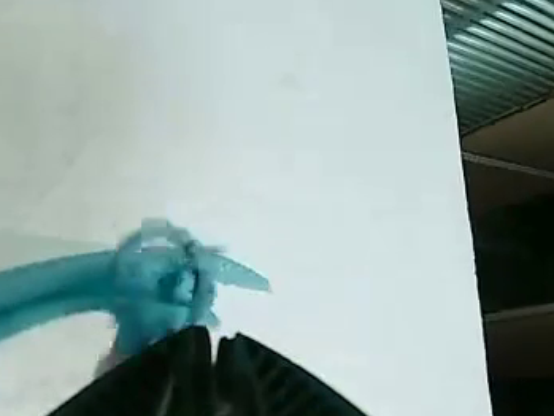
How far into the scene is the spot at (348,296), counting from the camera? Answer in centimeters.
45.7
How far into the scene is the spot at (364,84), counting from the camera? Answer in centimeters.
52.1
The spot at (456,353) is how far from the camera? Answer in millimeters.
508
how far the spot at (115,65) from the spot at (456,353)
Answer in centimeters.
30.4
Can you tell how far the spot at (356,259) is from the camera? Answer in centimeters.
47.1
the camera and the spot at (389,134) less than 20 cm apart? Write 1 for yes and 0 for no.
0
